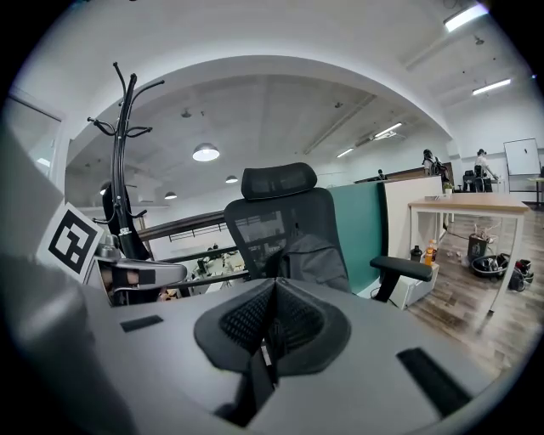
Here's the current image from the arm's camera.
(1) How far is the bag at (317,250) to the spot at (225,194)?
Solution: About 5462 millimetres apart.
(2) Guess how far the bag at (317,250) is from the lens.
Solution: It's about 420 millimetres away.
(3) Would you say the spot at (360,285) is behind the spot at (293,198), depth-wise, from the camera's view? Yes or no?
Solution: yes
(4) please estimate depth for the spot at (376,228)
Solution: Maybe 822 millimetres.
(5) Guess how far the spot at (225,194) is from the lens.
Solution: The camera is 5281 millimetres from the spot at (225,194).
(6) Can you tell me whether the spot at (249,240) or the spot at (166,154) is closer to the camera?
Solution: The spot at (249,240) is in front.
